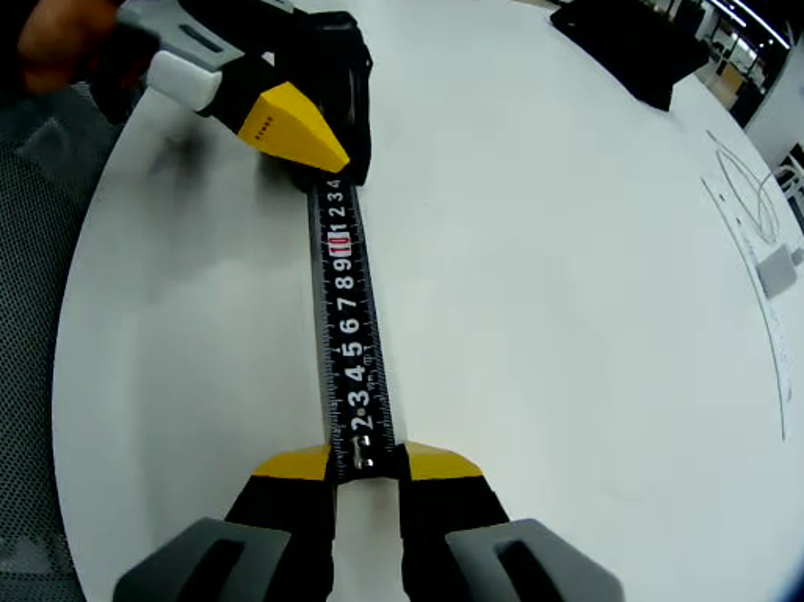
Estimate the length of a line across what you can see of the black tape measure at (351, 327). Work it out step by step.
Real size ≈ 2.3 cm
Opposite edges: (318, 332), (376, 325)
Size in pixels = sqrt((376 - 318)^2 + (332 - 325)^2) = 58 px
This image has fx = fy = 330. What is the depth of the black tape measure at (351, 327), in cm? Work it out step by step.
Depth = focal length * real size / size in pixels = 330 * 2.3 / 58 = 13.1 cm
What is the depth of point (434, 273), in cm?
15.5
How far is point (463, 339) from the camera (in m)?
0.14
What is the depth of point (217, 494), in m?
0.12
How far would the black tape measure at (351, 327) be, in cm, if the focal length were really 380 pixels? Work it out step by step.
Depth = focal length * real size / size in pixels = 380 * 2.3 / 58 = 15.1 cm
